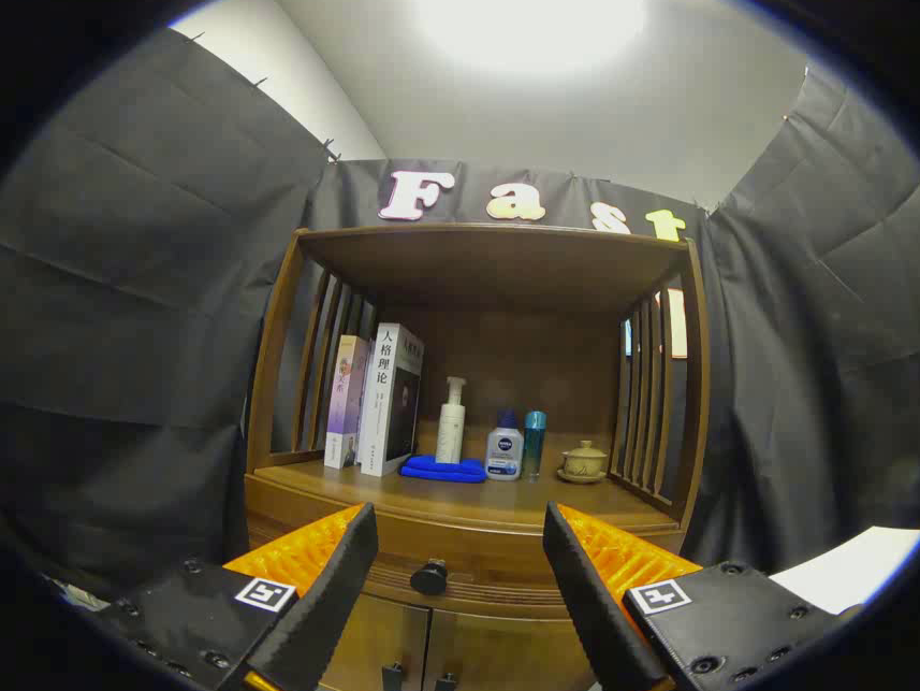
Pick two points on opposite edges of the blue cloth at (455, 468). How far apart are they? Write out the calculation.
Physical size ≈ 13.0 cm
Edges: (403, 465), (484, 471)
Size in pixels = √((484 - 403)² + (471 - 465)²) = 81 px
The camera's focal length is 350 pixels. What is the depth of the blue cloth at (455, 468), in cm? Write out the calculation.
Distance = focal length · physical size / size in pixels = 350 · 13.0 / 81 = 56.2 cm
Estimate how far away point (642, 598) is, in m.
0.06
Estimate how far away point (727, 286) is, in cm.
122.0
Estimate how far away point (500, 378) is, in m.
0.73
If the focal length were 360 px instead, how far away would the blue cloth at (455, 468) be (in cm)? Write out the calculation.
Distance = focal length · physical size / size in pixels = 360 · 13.0 / 81 = 57.8 cm
